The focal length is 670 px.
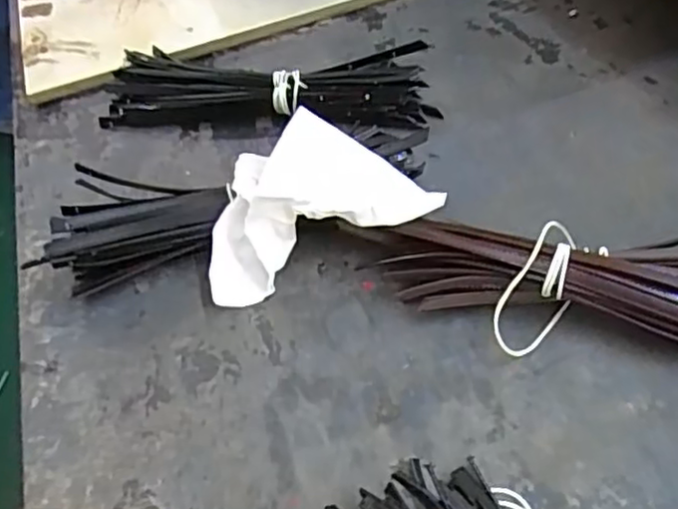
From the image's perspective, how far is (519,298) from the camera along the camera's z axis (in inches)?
14.75

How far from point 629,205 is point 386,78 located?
0.637ft

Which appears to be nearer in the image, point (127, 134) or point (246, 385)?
point (246, 385)

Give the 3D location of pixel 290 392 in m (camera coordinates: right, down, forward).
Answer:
(-0.027, 0.077, 0.375)

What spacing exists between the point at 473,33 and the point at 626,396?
33.1 cm

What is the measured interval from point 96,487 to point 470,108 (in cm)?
35.2

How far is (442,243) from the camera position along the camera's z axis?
0.38 metres

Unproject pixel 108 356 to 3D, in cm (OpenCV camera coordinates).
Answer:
(-13.8, 6.1, 40.8)

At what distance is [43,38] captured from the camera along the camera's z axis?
610 millimetres

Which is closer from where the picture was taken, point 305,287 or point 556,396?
point 556,396

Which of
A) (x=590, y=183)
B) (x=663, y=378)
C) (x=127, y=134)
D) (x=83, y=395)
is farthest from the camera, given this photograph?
(x=127, y=134)

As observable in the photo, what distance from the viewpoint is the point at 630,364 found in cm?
35.7

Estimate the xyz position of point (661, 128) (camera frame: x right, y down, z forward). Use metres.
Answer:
(0.228, -0.089, 0.457)

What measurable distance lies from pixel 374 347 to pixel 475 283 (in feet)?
0.23

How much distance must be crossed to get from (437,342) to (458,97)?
0.687ft

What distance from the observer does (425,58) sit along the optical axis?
50.1 cm

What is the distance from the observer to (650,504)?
31.2 centimetres

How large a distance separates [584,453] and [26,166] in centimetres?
44.4

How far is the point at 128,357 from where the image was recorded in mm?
404

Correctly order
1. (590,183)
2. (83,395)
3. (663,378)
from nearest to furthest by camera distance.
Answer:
(663,378) < (83,395) < (590,183)

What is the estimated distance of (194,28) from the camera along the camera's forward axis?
23.39 inches

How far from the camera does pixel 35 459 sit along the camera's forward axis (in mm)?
372

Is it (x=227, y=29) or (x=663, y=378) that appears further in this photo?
(x=227, y=29)
